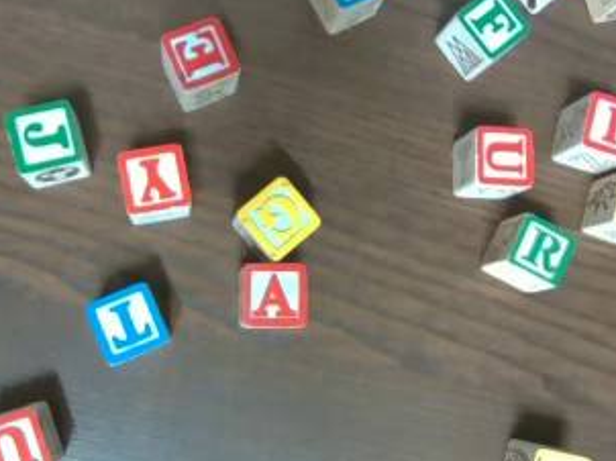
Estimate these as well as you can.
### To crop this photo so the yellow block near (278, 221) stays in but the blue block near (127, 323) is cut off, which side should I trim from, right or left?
left

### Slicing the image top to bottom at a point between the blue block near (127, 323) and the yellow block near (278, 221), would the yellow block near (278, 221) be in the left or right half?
right

